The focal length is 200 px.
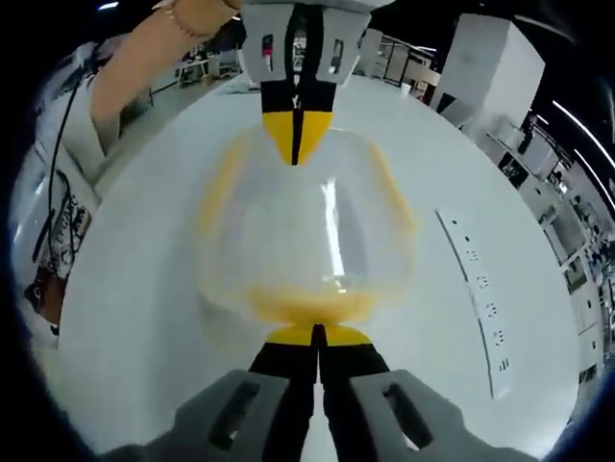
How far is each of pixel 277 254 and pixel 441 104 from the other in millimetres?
2933

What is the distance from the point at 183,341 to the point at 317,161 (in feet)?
0.937

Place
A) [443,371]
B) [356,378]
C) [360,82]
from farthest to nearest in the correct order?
[360,82] > [443,371] > [356,378]

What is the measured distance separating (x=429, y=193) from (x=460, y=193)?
10.3 centimetres

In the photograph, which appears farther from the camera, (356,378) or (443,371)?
(443,371)

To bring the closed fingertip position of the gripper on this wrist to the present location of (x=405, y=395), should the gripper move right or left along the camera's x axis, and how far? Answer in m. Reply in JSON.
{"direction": "right", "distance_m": 0.017}

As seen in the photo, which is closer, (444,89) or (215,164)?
(215,164)

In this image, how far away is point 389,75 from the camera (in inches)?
178.06

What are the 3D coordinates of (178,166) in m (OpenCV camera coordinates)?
(-0.217, -0.105, 0.250)

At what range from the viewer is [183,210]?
0.202 meters

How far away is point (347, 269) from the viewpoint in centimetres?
19.0

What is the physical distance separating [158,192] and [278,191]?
174mm

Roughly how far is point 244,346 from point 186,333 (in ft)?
0.169

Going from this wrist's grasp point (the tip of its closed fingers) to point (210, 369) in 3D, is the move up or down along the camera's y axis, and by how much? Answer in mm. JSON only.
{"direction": "down", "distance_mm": 48}

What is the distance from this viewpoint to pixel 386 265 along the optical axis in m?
0.199

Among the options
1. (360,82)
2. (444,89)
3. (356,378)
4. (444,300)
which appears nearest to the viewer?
(356,378)

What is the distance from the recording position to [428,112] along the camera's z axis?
2.707ft

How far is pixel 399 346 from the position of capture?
149mm

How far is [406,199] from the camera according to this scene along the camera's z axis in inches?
10.75

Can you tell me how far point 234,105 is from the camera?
0.442 meters

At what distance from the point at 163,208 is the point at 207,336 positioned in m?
0.168

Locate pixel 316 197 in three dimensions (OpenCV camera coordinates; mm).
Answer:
(-1, -44, 243)

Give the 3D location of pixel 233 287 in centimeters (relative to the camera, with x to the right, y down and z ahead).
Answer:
(-7.3, 4.6, 16.1)

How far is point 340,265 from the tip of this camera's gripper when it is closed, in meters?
0.070

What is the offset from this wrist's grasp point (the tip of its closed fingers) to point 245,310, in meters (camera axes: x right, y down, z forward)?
(-0.070, 0.007, 0.023)

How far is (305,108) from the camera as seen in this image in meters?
0.116

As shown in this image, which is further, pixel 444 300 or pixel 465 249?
pixel 465 249
